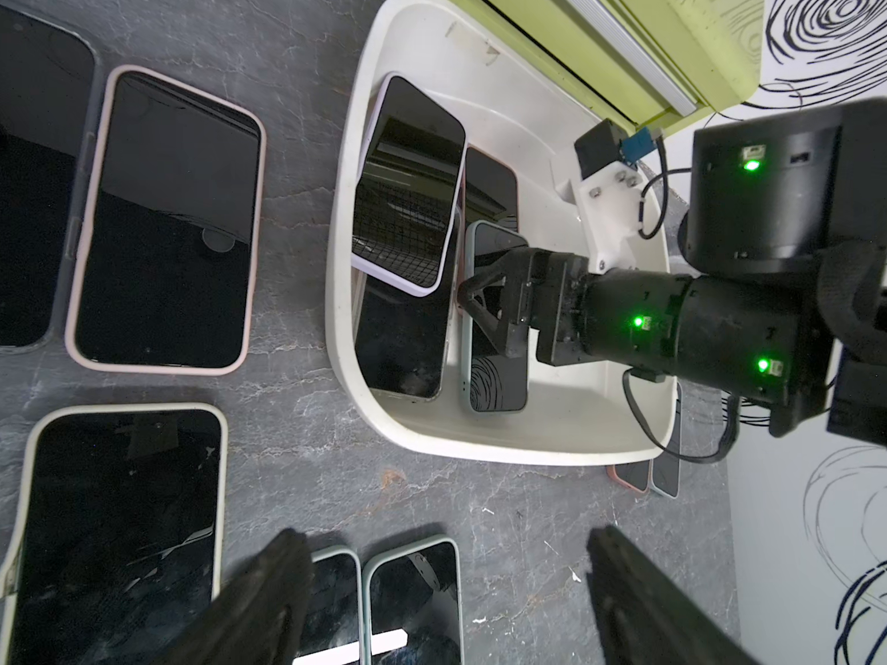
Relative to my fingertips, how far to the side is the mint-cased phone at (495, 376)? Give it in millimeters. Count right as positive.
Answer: 40
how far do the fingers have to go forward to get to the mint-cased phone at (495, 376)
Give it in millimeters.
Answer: 199
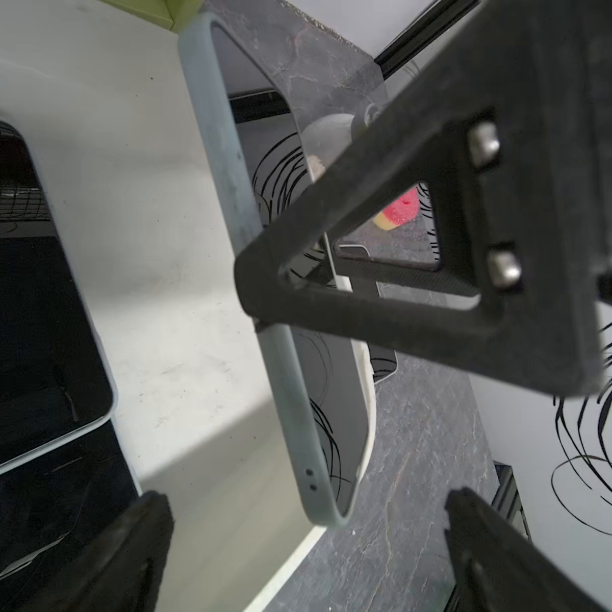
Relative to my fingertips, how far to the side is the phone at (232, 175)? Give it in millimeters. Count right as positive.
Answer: -21
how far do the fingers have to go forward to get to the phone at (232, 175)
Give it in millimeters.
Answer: 43
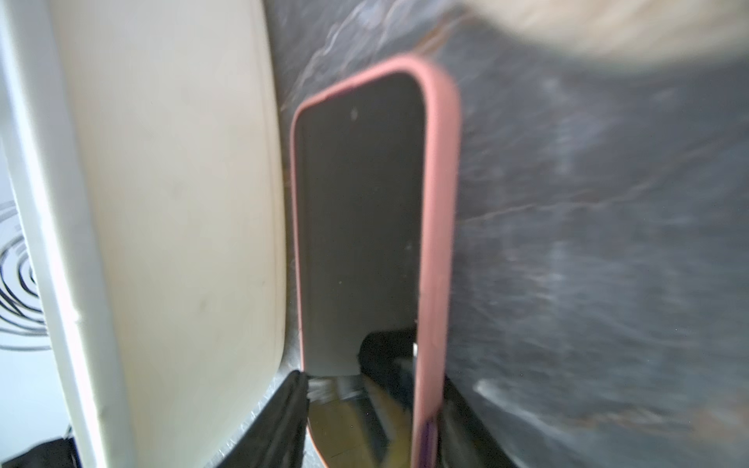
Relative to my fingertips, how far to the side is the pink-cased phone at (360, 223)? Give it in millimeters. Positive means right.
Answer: -3
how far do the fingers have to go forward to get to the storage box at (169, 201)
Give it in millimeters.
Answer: 11
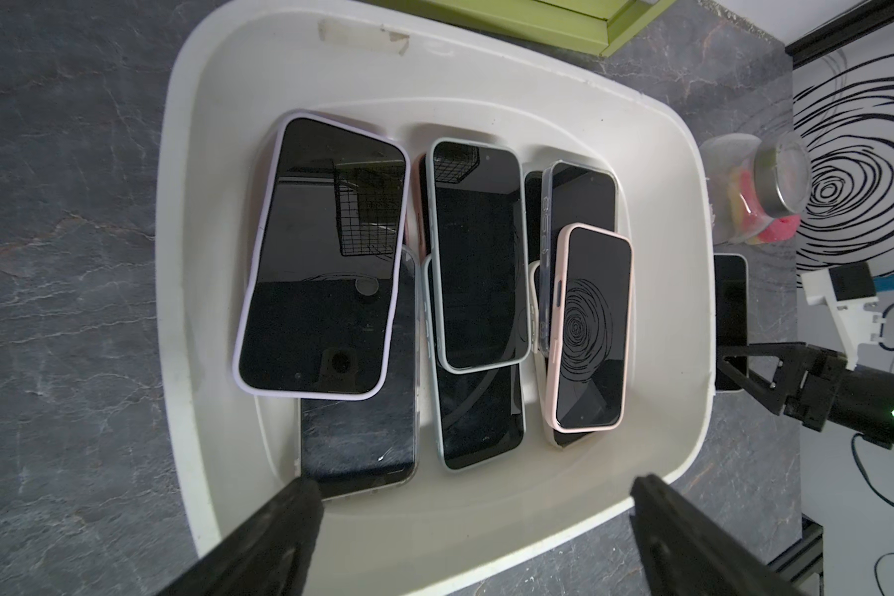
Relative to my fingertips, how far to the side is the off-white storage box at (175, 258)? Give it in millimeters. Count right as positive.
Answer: -113
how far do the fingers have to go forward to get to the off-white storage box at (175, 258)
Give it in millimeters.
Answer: 57
